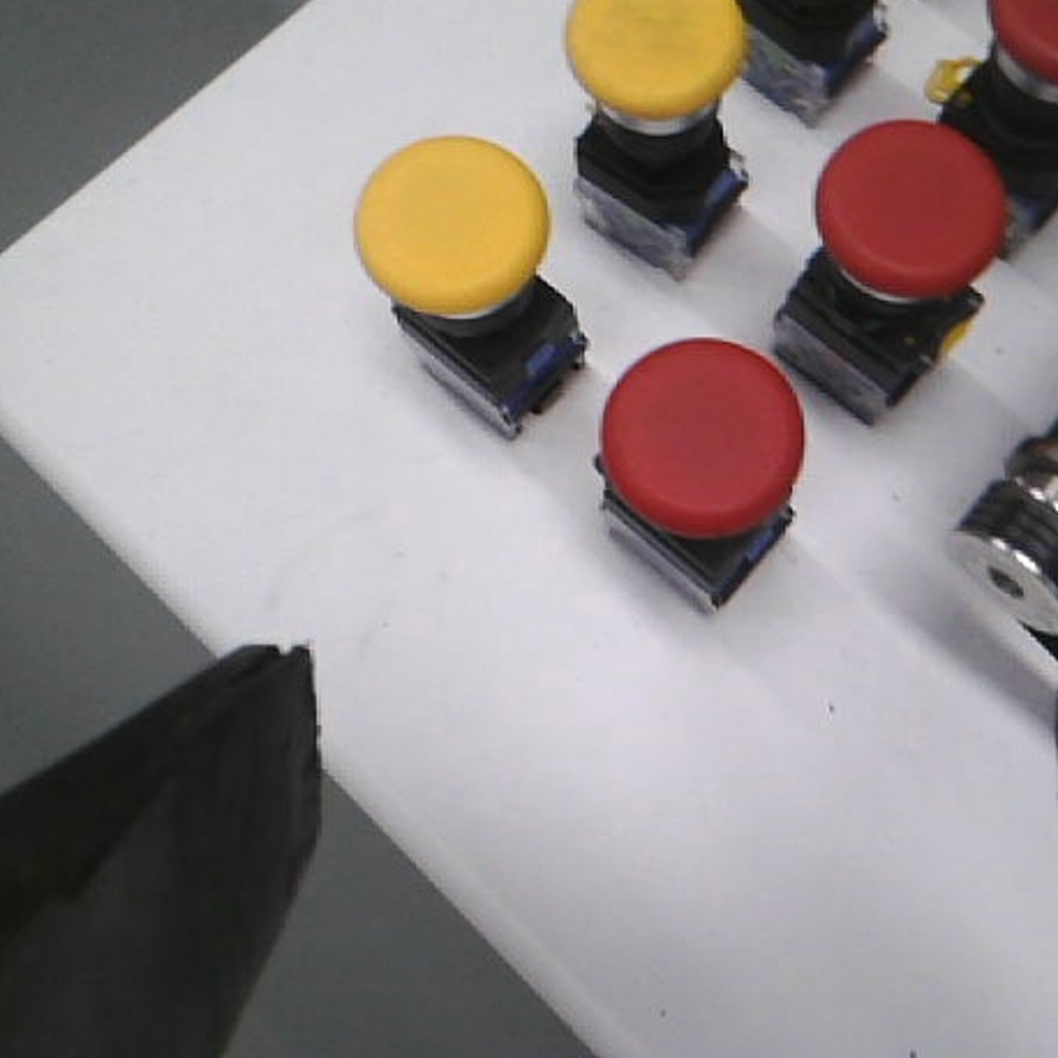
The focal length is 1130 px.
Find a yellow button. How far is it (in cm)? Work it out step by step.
Position in the image: (657, 35)
Opposite edges: (567, 38), (744, 38)
Size in pixels = 744 - 567 = 177 px
Physical size ~ 3.7 cm
Depth = focal length * physical size / size in pixels = 1130 * 3.7 / 177 = 23.6 cm
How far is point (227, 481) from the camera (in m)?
0.282
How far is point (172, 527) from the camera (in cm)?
27.8
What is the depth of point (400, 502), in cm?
28.1
